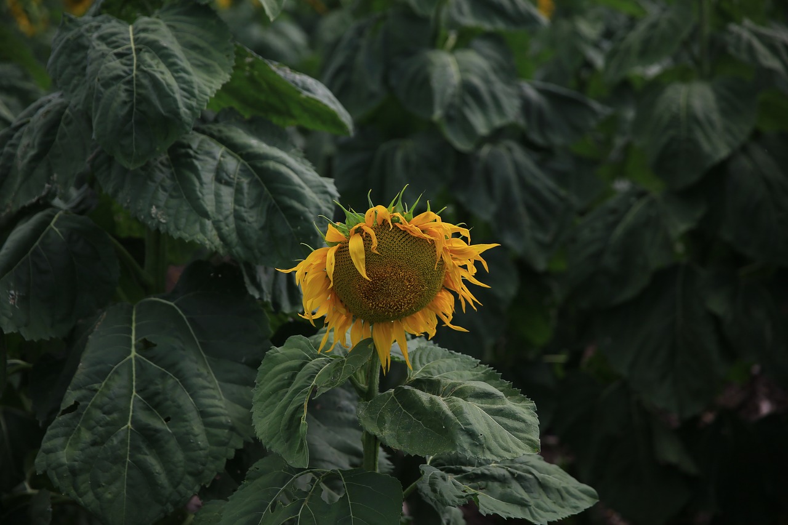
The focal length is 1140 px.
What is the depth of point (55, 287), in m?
1.19
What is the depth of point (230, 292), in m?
1.23
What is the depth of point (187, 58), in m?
1.19
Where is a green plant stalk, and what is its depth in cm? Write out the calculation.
Pixel: (369, 396)
Opposite edges: (370, 471), (375, 351)
Span in pixels = √((375 − 370)² + (471 − 351)²) = 120 px
Actual span ≈ 11.4 cm
Depth = focal length × actual span / span in pixels = 1140 × 11.4 / 120 = 108.3 cm
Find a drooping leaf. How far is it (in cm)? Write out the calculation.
Pixel: (158, 399)
Opposite edges: (85, 506), (239, 277)
Span in pixels = √((239 − 85)² + (506 − 277)²) = 276 px
Actual span ≈ 27.1 cm
Depth = focal length × actual span / span in pixels = 1140 × 27.1 / 276 = 111.9 cm
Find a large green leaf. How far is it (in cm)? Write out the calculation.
Pixel: (229, 191)
Opposite edges: (97, 174), (331, 207)
Span in pixels = √((331 − 97)² + (207 − 174)²) = 236 px
Actual span ≈ 24.3 cm
Depth = focal length × actual span / span in pixels = 1140 × 24.3 / 236 = 117.4 cm
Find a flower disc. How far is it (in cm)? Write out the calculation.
Pixel: (389, 276)
Opposite edges: (337, 292), (442, 260)
Span in pixels = √((442 − 337)² + (292 − 260)²) = 110 px
Actual span ≈ 9.4 cm
Depth = focal length × actual span / span in pixels = 1140 × 9.4 / 110 = 97.4 cm
